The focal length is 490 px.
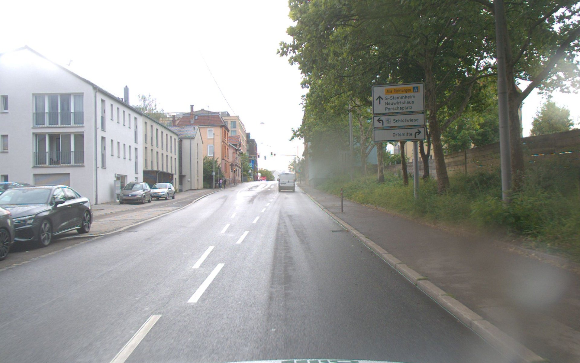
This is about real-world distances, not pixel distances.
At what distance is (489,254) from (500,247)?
869mm

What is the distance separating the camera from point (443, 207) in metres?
16.3

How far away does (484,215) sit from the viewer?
12584mm

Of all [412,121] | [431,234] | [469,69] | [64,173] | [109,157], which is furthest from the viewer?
[109,157]

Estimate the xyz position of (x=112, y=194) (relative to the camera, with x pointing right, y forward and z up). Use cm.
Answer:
(-1446, 3863, -124)

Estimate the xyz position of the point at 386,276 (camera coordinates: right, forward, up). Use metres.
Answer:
(1.49, 7.90, -1.50)

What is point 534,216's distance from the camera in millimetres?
11213

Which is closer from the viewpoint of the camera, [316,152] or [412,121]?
[412,121]

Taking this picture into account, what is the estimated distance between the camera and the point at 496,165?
66.9ft

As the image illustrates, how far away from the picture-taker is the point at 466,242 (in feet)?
35.0

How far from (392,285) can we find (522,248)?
3.49m

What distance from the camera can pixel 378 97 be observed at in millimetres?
19151

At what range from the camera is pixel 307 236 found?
44.7 feet

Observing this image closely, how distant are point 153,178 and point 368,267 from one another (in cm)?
4688

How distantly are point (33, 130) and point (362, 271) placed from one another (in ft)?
109

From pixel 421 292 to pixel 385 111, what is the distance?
42.5 feet

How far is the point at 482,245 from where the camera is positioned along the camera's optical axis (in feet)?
33.8

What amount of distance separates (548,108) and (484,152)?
5373cm

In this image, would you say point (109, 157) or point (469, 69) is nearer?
point (469, 69)

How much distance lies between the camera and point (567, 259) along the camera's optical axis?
777 cm

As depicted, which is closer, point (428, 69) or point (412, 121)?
point (412, 121)

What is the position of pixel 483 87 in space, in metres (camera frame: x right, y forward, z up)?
(10.01, 25.84, 4.59)

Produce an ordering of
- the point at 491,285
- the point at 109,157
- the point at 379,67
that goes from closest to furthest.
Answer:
the point at 491,285 < the point at 379,67 < the point at 109,157
